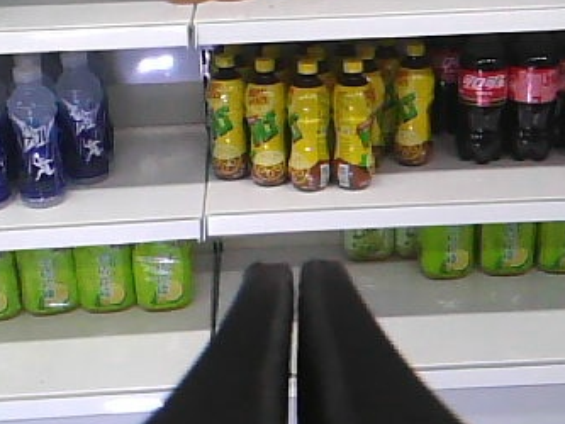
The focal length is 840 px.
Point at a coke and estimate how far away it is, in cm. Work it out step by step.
Position in the image: (484, 68)
Endpoints: (459, 97), (507, 99)
Apparent size = sqrt((507 - 459)**2 + (99 - 97)**2) = 48 px
True size ~ 7.5 cm
Depth = focal length * true size / apparent size = 840 * 7.5 / 48 = 131.2 cm
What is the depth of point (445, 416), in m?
0.077
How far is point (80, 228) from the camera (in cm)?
123.2
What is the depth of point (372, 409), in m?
0.079
